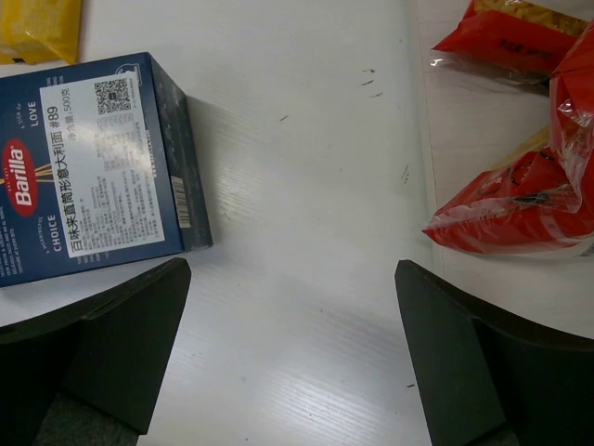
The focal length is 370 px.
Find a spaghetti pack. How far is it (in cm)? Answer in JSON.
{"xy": [102, 190], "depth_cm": 24.0}
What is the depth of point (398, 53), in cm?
32.6
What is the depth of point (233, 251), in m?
0.316
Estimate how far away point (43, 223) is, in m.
0.239
